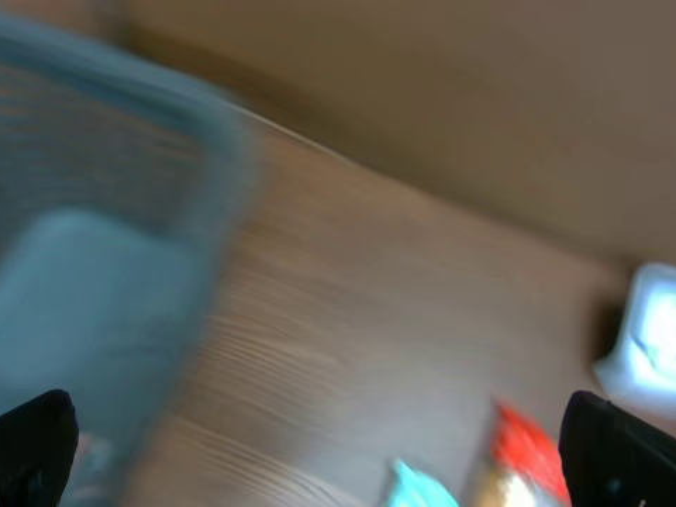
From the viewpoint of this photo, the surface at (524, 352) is 22.0 in away.
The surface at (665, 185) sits 19.1 in from the camera.
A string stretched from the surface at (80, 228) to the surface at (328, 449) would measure 14.8 in.
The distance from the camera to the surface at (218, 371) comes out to 19.9 in.
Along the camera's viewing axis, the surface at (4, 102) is 14.5 in out.
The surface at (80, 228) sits 20.2 in from the camera.
